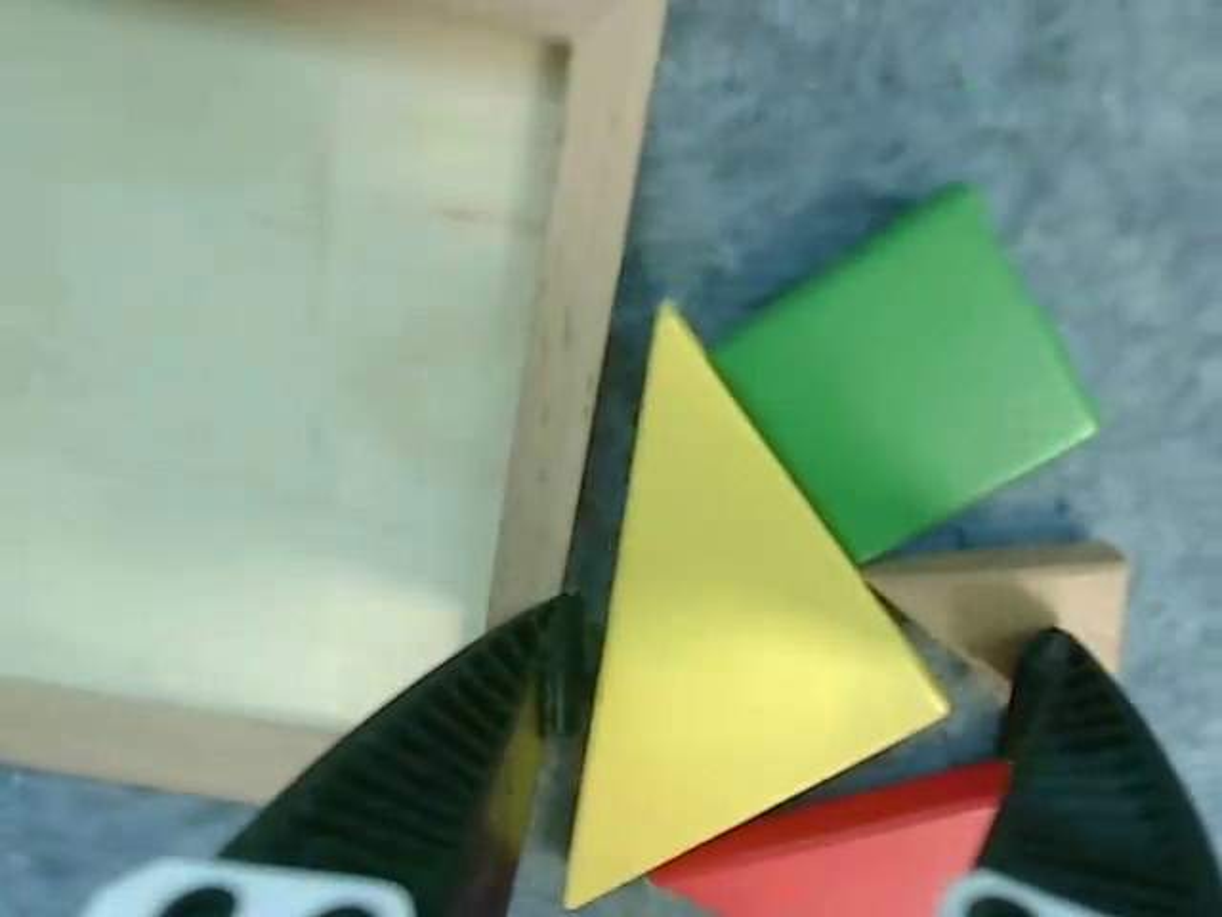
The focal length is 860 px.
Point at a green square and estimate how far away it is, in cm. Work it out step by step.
Location: (898, 373)
Edge pixels: (777, 457), (1032, 304)
Apparent span = sqrt((1032 - 777)^2 + (457 - 304)^2) = 297 px
Physical span: about 3.4 cm
Distance from the camera = focal length * physical span / apparent span = 860 * 3.4 / 297 = 9.8 cm
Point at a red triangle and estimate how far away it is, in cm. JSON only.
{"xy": [841, 862], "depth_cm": 12.8}
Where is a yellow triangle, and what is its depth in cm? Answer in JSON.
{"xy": [736, 619], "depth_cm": 11.5}
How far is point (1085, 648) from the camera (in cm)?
10.6
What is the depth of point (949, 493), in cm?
10.9
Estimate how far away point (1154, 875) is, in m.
0.076
